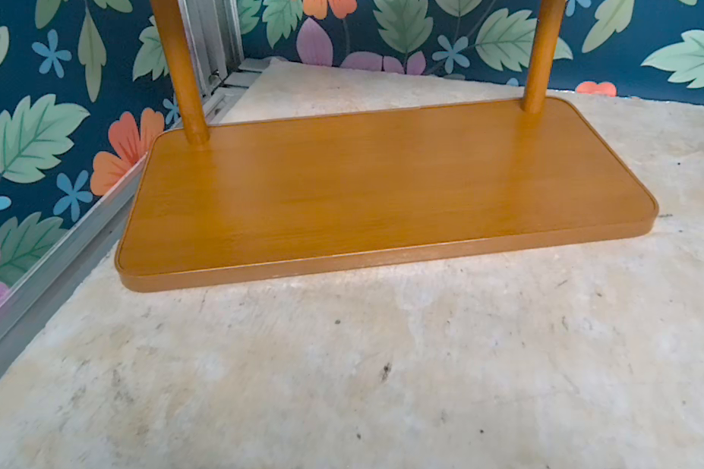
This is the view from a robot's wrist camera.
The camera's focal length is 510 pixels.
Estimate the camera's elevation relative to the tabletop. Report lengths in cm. 19.2
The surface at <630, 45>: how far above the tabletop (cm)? 3.6
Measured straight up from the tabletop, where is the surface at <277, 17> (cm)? 3.8
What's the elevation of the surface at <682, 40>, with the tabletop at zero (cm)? 4.3
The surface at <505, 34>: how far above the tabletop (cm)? 3.7
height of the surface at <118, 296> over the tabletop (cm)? 0.0
